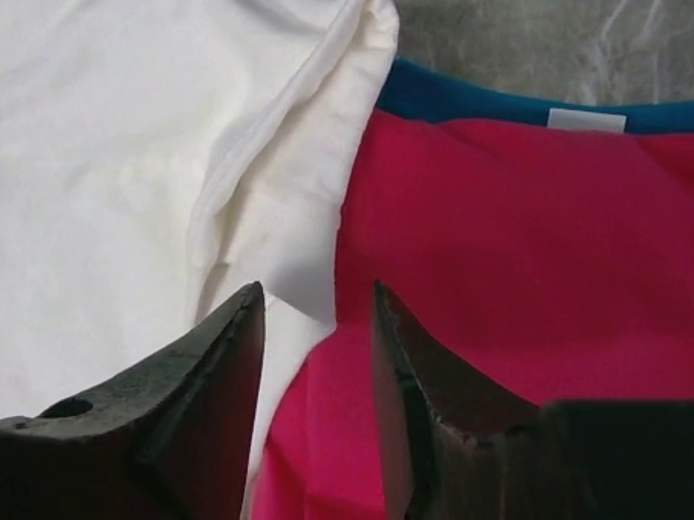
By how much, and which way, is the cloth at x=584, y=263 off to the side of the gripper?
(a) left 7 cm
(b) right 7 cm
b
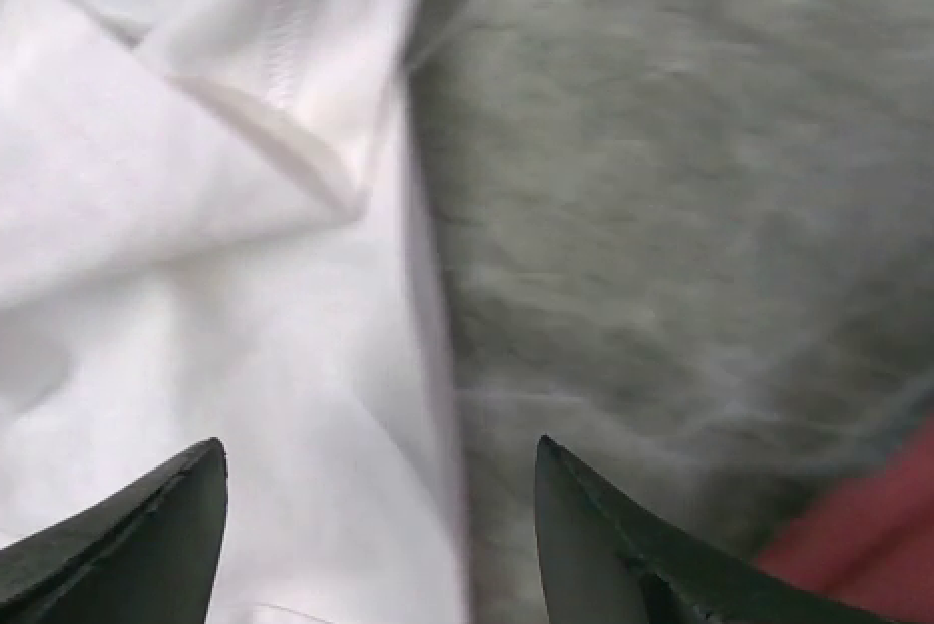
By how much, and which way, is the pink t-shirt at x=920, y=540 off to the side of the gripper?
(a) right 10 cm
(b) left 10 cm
a
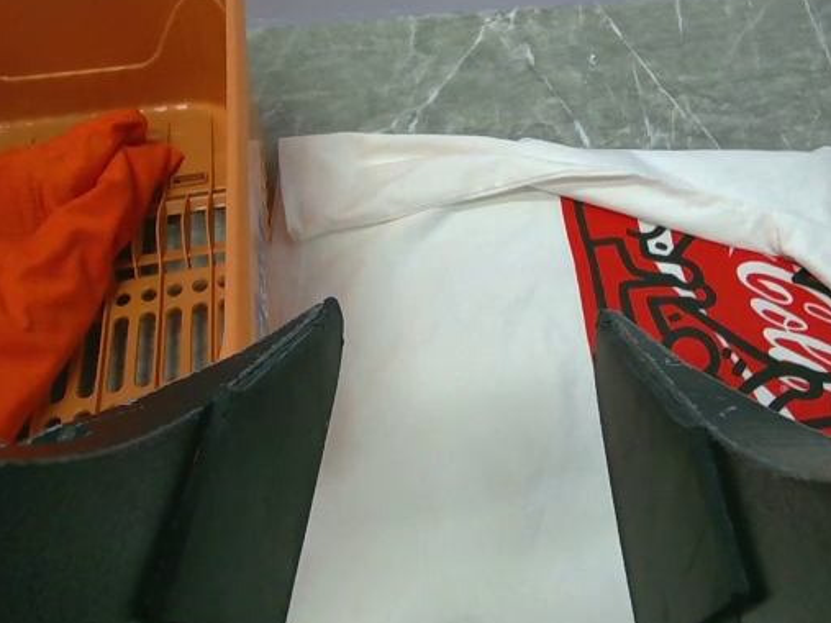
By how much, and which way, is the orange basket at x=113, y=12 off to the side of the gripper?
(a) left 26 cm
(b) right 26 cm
a
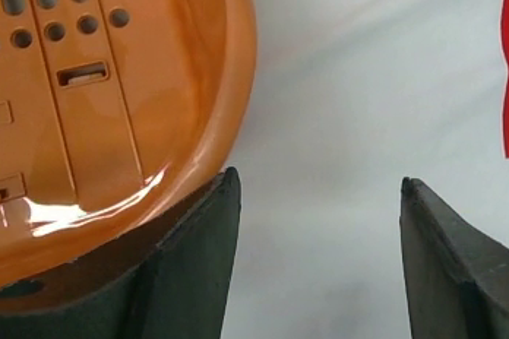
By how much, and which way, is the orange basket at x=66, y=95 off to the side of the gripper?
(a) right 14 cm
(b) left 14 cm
b
